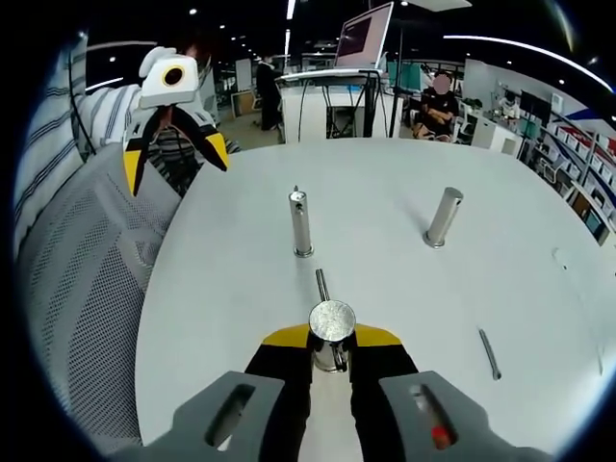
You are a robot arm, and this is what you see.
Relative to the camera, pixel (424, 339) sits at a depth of 5.1 inches.
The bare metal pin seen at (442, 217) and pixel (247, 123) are 180.7 inches apart.
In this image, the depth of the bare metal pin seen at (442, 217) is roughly 6.8 inches.
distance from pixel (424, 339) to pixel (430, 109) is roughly 89.0 inches
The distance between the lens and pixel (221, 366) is 4.5 inches.
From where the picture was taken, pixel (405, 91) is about 50.7 inches away.
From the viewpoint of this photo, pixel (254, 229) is 8.7 inches away.
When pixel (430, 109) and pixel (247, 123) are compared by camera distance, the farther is pixel (247, 123).
